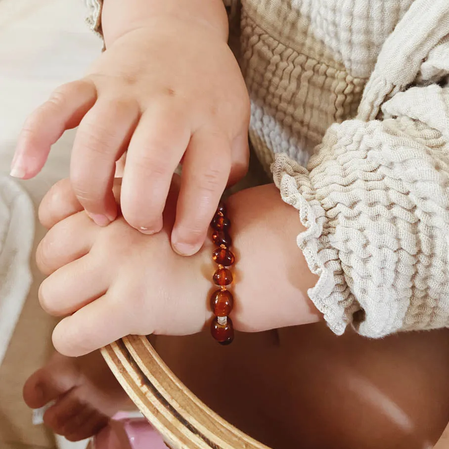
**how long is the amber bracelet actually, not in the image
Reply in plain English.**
The longest visible dimension of the amber bracelet is 4.3cm.

